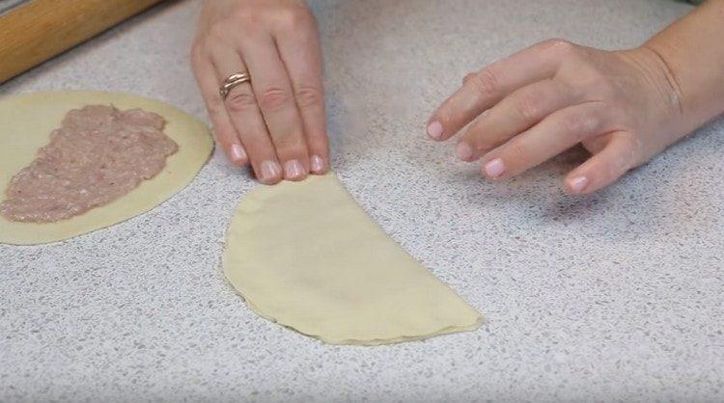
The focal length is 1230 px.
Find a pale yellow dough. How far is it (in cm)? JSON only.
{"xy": [333, 270], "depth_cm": 71.9}
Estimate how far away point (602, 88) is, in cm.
74.0
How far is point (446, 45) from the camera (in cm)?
94.5
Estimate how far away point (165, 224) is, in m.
0.78
